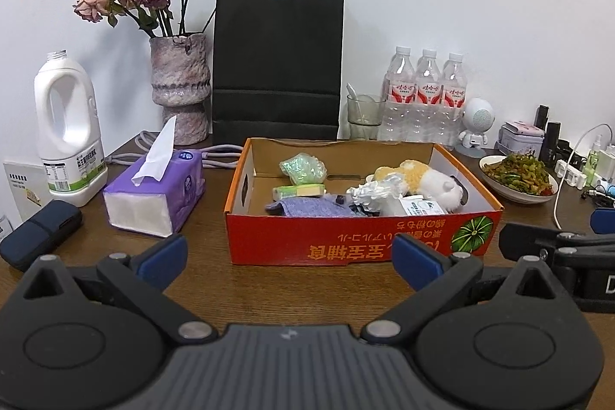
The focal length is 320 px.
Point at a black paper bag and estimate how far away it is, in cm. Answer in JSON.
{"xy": [276, 50], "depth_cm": 60.0}
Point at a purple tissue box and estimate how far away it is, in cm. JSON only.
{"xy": [154, 207], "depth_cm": 37.1}
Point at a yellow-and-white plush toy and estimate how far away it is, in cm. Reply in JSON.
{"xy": [422, 180], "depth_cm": 44.8}
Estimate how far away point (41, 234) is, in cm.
32.4
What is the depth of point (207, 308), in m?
0.290
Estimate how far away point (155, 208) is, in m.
0.371
